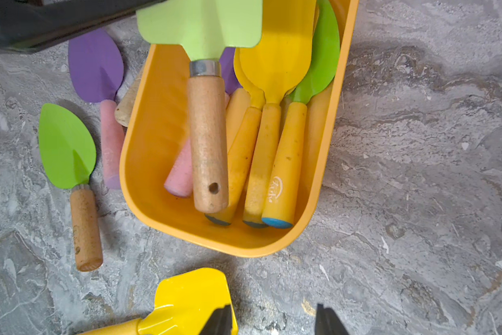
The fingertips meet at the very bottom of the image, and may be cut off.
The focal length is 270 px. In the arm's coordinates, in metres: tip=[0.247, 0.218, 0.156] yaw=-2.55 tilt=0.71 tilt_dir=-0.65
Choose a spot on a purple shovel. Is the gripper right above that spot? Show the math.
Purple shovel: pixel (96, 66)
Going straight down, the gripper lands at: (321, 266)
Gap right in the image ≈ -0.260 m
Gap up in the image ≈ 0.203 m
Image right, in the arm's axes = (cos(yaw), sin(yaw)) = (cos(-2.55), sin(-2.55)) = (-0.830, -0.558)
Image up, in the arm's axes = (-sin(yaw), cos(yaw)) = (0.558, -0.830)
Move = gap right * image right + gap up * image up = -0.260 * (-0.830, -0.558) + 0.203 * (0.558, -0.830) = (0.329, -0.023) m
Target = tip + move = (0.247, 0.218) + (0.329, -0.023) = (0.576, 0.195) m
Length of the move = sqrt(0.329^2 + (-0.023)^2) = 0.330 m
Lined up (within 0.02 m)? 0.330 >= 0.02, so no
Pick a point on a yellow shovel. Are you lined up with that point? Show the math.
Yellow shovel: pixel (190, 294)
Going straight down, the gripper lands at: (321, 266)
Gap right in the image ≈ -0.119 m
Gap up in the image ≈ -0.027 m
Image right, in the arm's axes = (cos(yaw), sin(yaw)) = (cos(-2.55), sin(-2.55)) = (-0.830, -0.558)
Image up, in the arm's axes = (-sin(yaw), cos(yaw)) = (0.558, -0.830)
Move = gap right * image right + gap up * image up = -0.119 * (-0.830, -0.558) + (-0.027) * (0.558, -0.830) = (0.084, 0.089) m
Target = tip + move = (0.247, 0.218) + (0.084, 0.089) = (0.331, 0.307) m
Length of the move = sqrt(0.084^2 + 0.089^2) = 0.122 m
Lined up (within 0.02 m)? 0.122 >= 0.02, so no
